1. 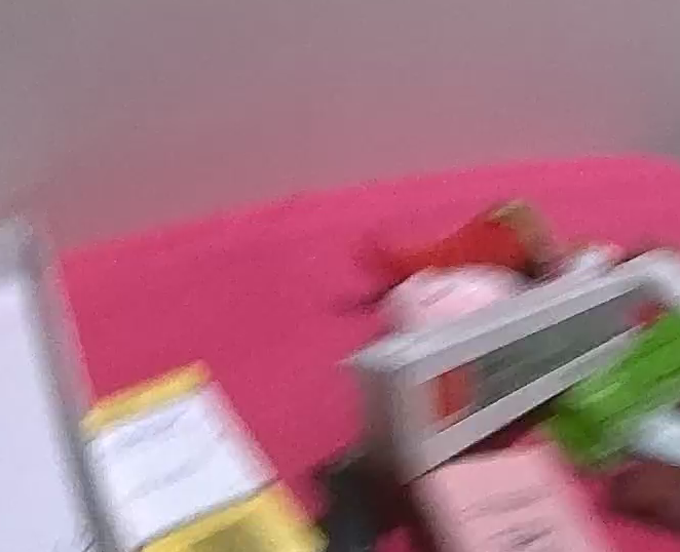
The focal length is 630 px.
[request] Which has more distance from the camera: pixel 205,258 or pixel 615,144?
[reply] pixel 615,144
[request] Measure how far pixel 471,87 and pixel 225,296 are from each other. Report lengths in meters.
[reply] approx. 0.299 m
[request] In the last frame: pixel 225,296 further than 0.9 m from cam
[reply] no
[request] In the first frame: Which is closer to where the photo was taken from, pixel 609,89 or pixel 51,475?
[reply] pixel 51,475
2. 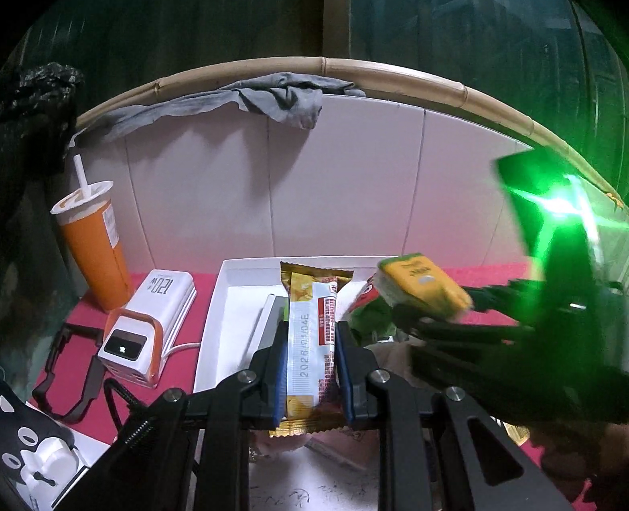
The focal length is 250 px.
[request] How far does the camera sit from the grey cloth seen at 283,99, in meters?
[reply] approx. 0.231 m
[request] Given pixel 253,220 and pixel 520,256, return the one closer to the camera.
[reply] pixel 253,220
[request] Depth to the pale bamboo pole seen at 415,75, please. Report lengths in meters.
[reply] approx. 0.251 m
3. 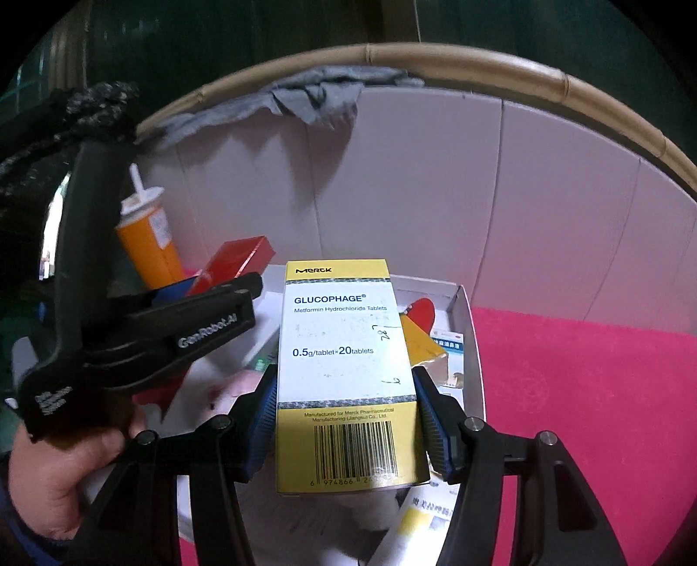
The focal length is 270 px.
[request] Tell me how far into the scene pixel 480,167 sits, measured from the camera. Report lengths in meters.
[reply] approx. 0.215 m
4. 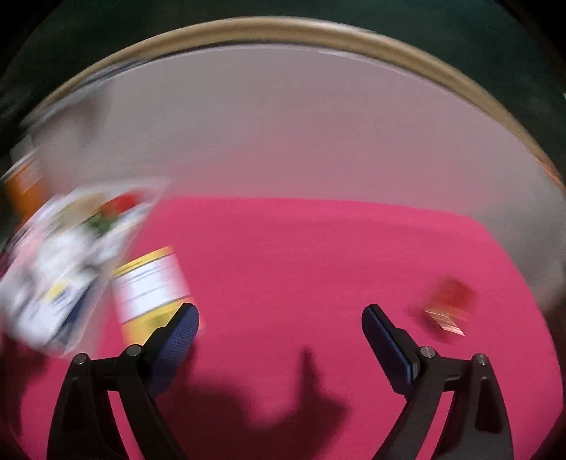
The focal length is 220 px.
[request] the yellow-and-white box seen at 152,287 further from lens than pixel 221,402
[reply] yes
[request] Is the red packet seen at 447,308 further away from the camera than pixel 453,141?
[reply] no
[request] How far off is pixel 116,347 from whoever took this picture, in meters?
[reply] approx. 0.152 m
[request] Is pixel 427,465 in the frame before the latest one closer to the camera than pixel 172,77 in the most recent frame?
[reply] yes
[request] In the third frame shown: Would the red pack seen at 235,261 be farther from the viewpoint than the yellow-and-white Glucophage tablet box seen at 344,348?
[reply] yes
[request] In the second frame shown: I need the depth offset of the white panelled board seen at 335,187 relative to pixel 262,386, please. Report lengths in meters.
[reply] approx. 0.229 m
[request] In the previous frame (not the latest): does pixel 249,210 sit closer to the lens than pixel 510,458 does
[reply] no
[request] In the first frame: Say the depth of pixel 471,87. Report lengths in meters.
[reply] approx. 0.545 m
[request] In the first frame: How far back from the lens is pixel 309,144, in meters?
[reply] approx. 0.502 m
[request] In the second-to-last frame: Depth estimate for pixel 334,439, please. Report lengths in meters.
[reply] approx. 0.088 m
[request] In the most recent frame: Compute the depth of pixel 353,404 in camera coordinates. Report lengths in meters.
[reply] approx. 0.136 m
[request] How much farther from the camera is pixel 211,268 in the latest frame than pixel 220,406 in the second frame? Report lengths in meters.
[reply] 0.182 m
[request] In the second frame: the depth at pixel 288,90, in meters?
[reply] approx. 0.229 m
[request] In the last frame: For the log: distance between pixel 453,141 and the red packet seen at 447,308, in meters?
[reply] approx. 0.312 m
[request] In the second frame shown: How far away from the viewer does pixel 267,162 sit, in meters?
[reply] approx. 0.279 m
